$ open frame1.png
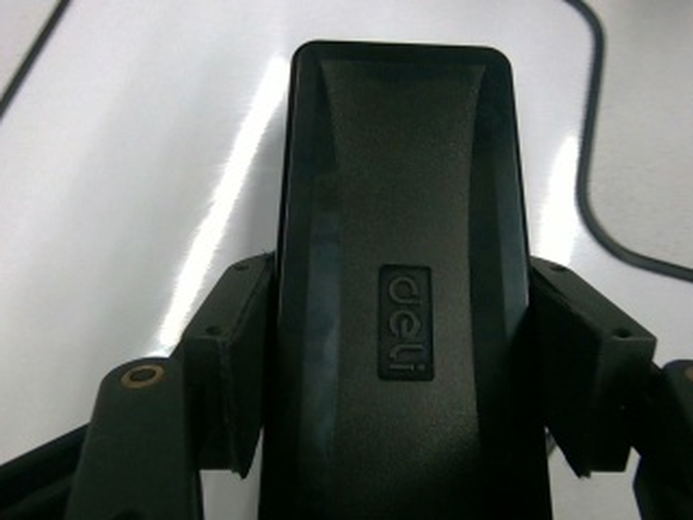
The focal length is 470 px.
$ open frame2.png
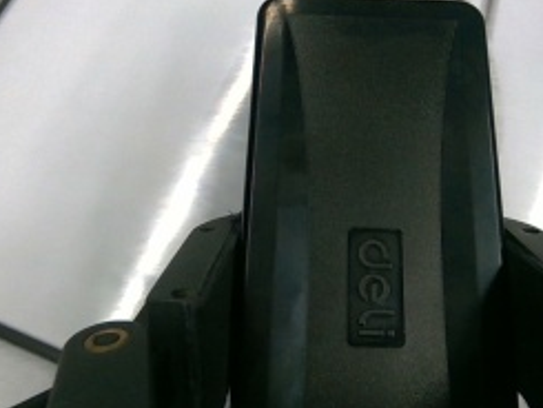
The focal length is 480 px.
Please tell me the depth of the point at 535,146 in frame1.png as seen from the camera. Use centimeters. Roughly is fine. 13cm.
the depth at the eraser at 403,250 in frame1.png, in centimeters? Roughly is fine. 8cm.
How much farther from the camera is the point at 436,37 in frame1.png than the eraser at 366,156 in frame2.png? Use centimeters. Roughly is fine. 6cm.
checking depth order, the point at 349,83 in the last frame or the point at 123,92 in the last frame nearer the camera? The point at 349,83 in the last frame.
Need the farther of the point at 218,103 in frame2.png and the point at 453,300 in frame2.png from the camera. The point at 218,103 in frame2.png.
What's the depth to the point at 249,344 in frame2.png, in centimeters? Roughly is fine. 8cm.
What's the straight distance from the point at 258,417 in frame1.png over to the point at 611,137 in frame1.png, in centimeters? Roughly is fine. 12cm.
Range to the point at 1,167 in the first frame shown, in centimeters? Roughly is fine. 13cm.
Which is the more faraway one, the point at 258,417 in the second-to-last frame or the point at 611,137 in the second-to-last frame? The point at 611,137 in the second-to-last frame.
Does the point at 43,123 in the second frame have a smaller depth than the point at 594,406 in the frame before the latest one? No.
